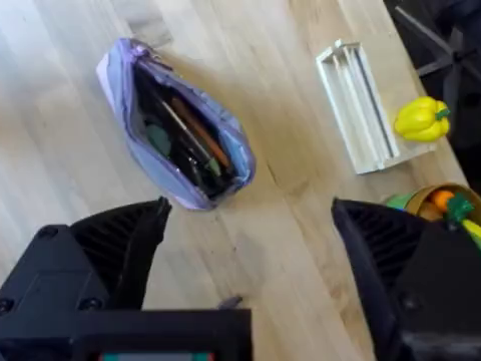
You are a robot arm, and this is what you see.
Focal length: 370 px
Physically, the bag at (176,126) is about 0.208 metres in length.
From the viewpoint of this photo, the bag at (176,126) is 0.424 metres away.
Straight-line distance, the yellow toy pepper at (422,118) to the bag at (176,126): 0.308 metres.
